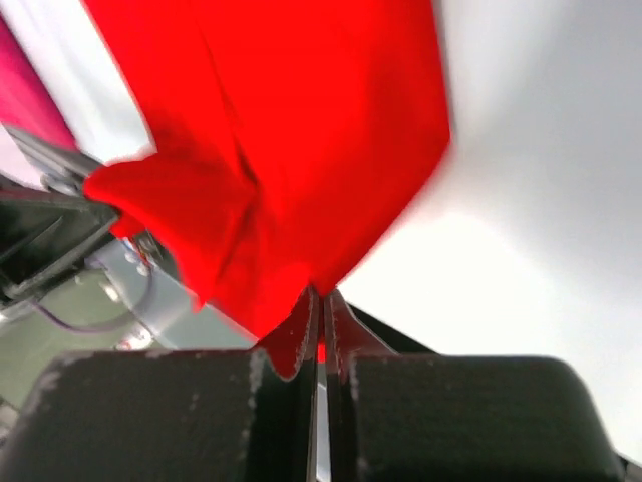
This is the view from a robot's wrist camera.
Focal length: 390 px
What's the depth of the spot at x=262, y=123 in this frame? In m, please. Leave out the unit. 0.224
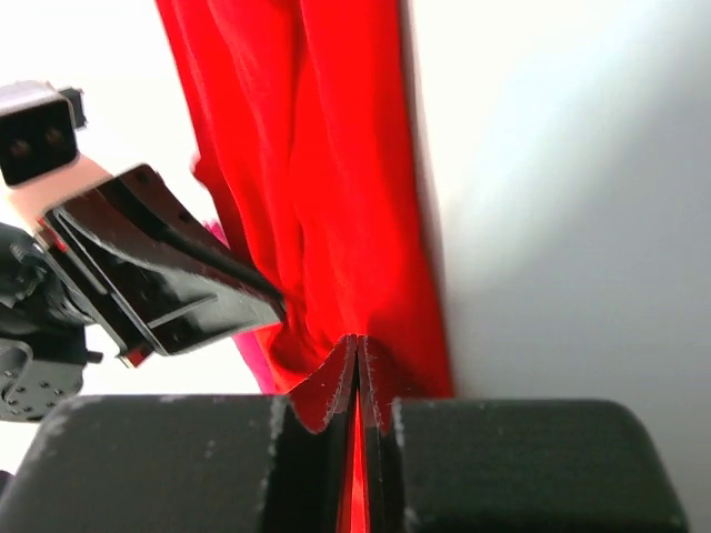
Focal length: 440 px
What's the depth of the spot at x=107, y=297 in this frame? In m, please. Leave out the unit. 0.249
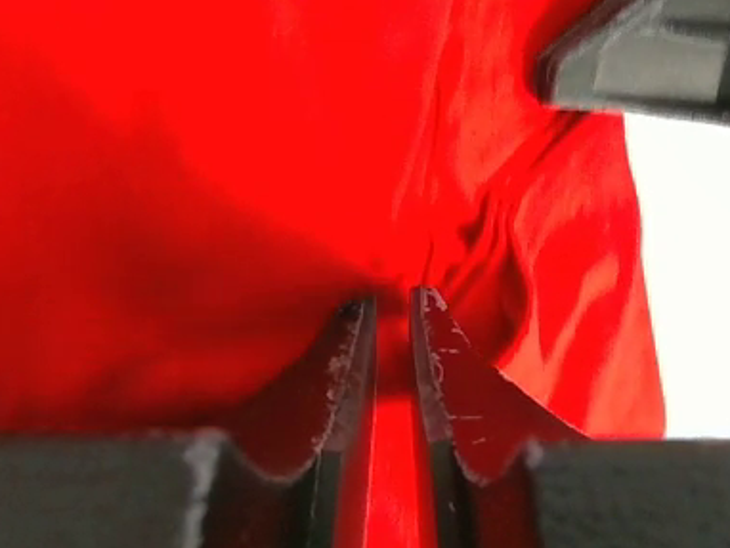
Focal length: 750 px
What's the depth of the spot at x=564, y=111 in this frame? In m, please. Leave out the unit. 0.209
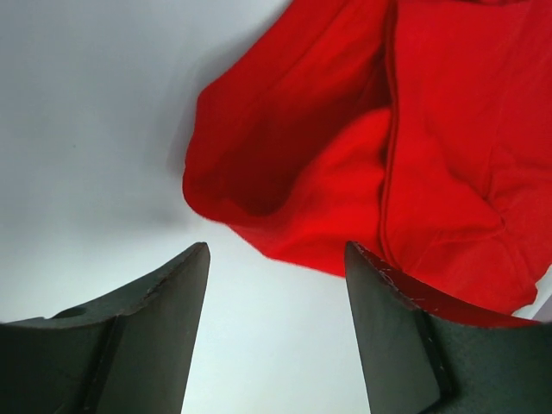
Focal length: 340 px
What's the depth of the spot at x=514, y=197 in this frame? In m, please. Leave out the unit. 0.318
